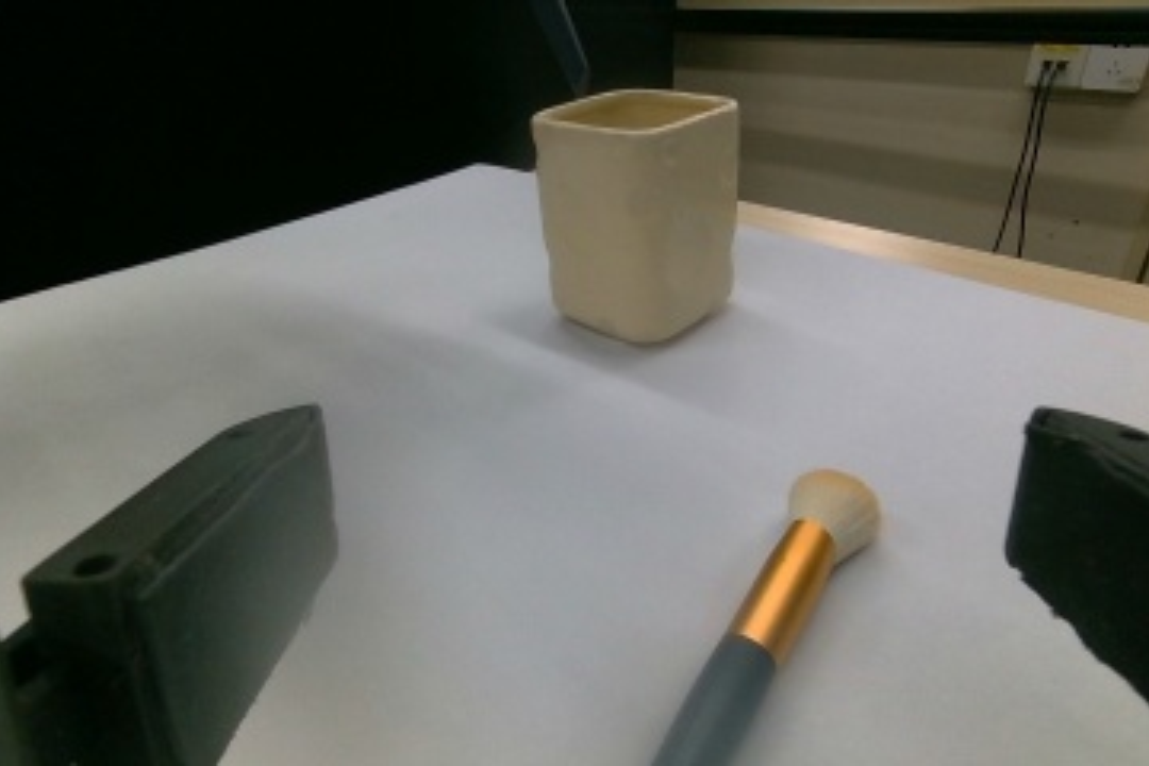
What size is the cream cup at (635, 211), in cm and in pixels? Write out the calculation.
True size ≈ 13.7 cm
Endpoints: (635, 90), (635, 343)
Size in pixels = 343 - 90 = 253 px
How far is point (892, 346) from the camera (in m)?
0.339
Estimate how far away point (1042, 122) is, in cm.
122.5
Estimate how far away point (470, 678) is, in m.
0.198
